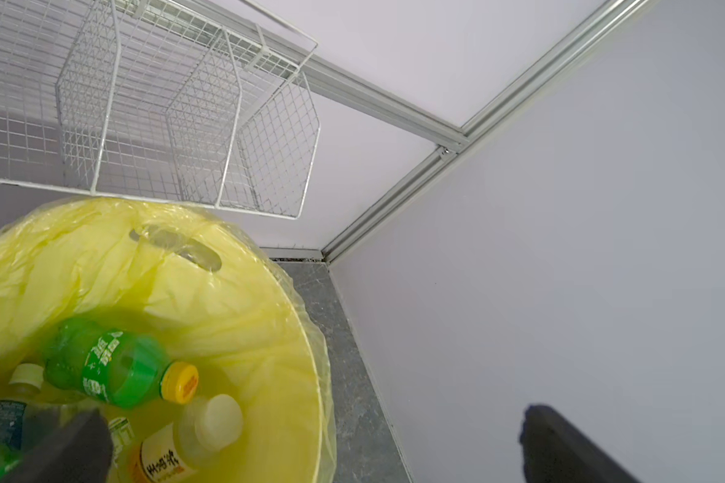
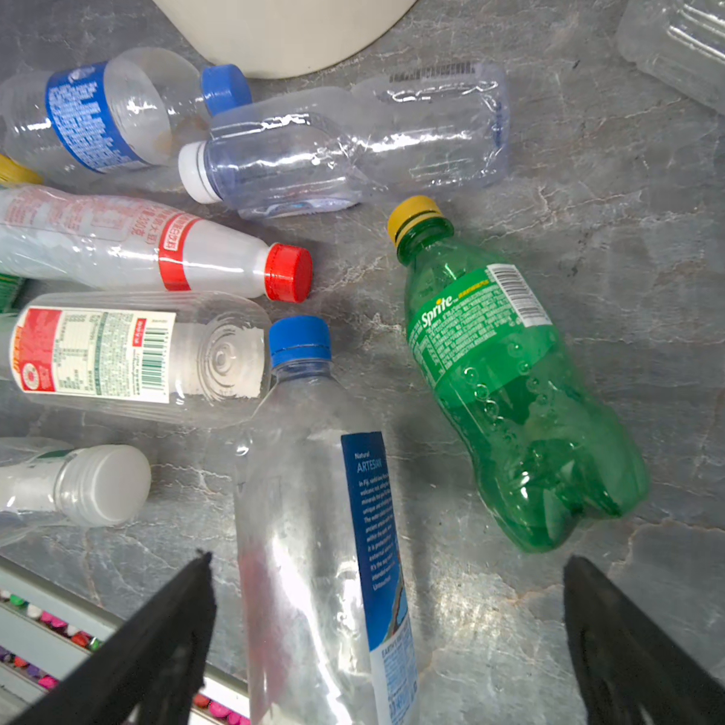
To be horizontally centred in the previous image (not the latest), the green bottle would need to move right.
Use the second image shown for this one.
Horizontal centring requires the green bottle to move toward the left.
